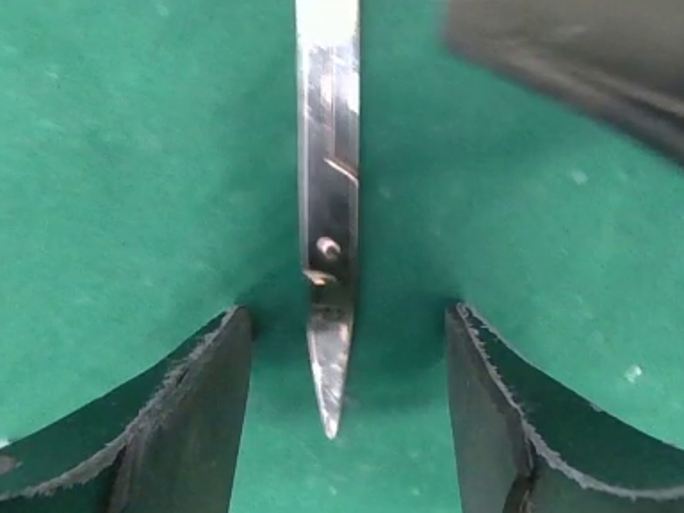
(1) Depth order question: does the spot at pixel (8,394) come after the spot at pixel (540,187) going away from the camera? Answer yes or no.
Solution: yes
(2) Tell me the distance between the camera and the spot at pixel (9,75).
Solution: About 133 mm from the camera.
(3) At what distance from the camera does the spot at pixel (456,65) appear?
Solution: It's roughly 126 mm from the lens.
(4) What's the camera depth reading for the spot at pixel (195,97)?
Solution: About 132 mm from the camera.
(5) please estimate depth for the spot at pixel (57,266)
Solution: Maybe 149 mm.
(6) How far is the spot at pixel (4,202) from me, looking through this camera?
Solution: Roughly 144 mm from the viewpoint.
